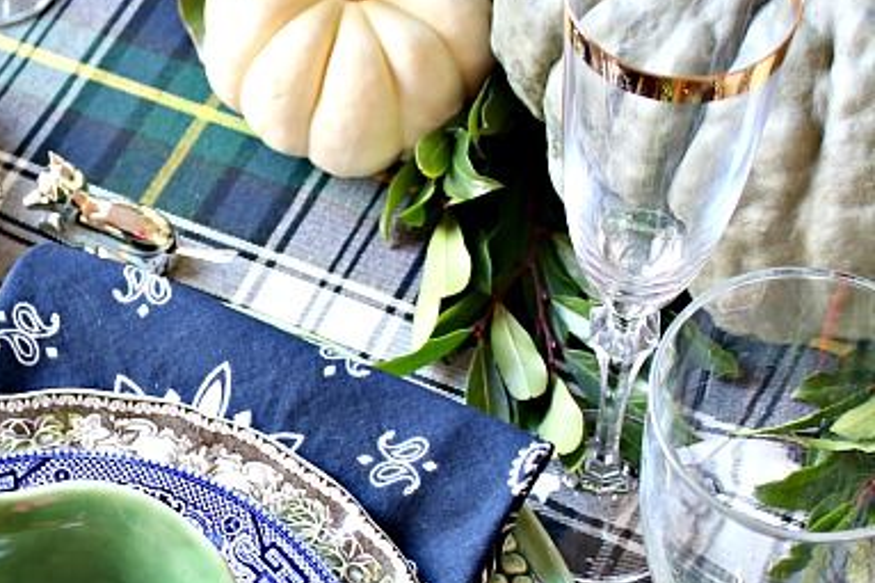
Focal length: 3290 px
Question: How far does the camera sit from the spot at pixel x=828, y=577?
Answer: 30.9 in

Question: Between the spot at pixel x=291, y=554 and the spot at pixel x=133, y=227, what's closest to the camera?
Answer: The spot at pixel x=291, y=554

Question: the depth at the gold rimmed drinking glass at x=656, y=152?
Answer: 33.0 in

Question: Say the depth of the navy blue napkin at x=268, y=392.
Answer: 35.8 in

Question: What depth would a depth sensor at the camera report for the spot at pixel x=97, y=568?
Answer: 32.8 in

